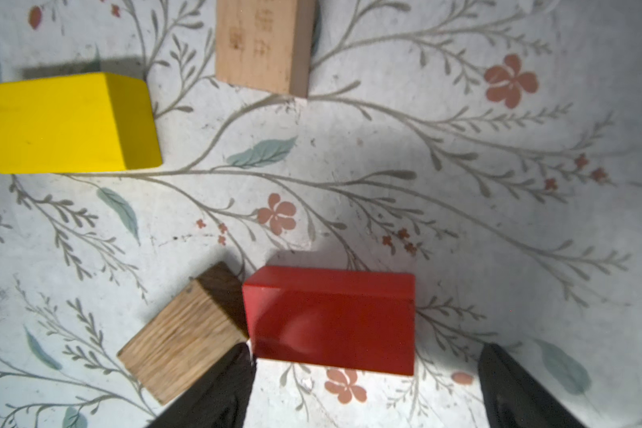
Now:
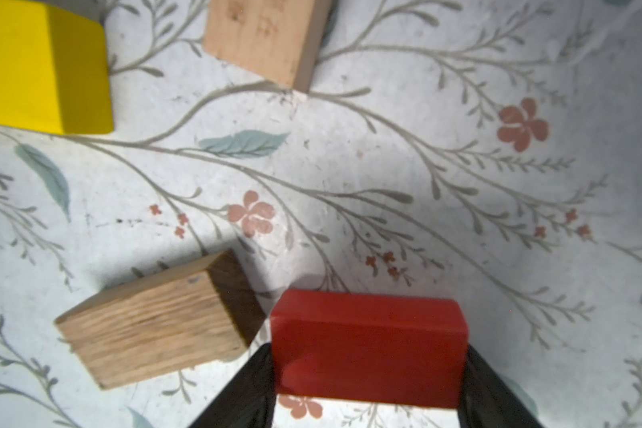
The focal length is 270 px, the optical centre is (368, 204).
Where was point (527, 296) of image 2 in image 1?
[551, 253]
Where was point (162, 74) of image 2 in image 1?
[192, 109]
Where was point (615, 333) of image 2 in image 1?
out of view
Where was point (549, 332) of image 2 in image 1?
[584, 288]
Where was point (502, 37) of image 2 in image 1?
[472, 4]
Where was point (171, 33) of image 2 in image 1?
[194, 74]
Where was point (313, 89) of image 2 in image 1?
[311, 93]
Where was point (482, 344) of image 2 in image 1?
[513, 310]
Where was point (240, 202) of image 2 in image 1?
[266, 205]
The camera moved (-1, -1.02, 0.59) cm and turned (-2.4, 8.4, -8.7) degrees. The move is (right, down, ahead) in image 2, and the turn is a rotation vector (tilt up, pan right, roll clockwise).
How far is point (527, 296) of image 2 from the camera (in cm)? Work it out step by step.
In image 1: (551, 253)
Lens distortion: small
Without the rotation = (551, 253) rotated by (2.4, -8.4, 8.7) degrees = (489, 260)
Shift in x = 489 − 527 = -38 px
Pixels from centre = 489 − 368 = 121 px
Depth = (focal length × move right − pixels from centre × move ahead) ÷ shift = (270 × (-1) − 121 × 0.59) ÷ (-38) = (-270 − 71.39) ÷ (-38) = -341.39 ÷ (-38) = 9.0 cm
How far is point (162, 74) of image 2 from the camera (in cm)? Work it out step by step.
In image 1: (192, 109)
Lens distortion: small, but non-square pixels can throw off triangulation
Depth by eye ≈ 8.2 cm
